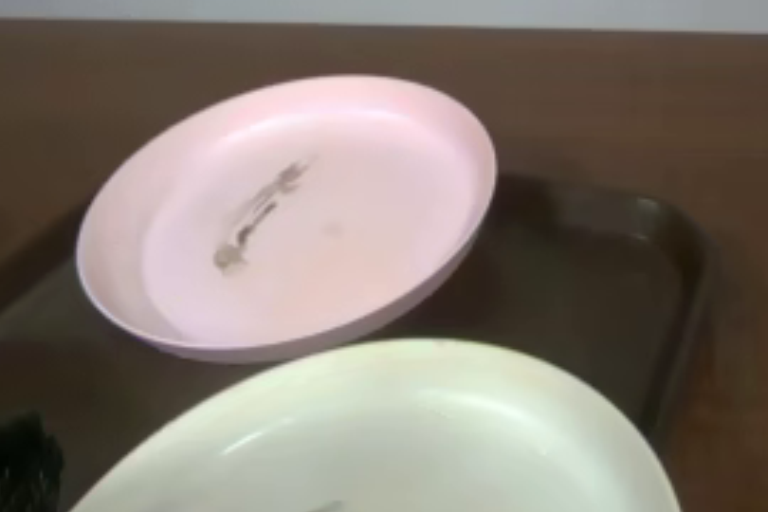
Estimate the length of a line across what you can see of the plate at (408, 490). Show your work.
True size ~ 18.3 cm
Opposite edges: (95, 487), (669, 487)
Size in the image = 669 - 95 = 574 px
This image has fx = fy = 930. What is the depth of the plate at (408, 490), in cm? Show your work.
Distance = focal length * true size / size in the image = 930 * 18.3 / 574 = 29.6 cm
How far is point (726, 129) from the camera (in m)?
0.504
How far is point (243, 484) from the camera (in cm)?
31.0
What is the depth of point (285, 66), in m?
0.625
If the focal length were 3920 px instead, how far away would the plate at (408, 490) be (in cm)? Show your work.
Distance = focal length * true size / size in the image = 3920 * 18.3 / 574 = 125.0 cm
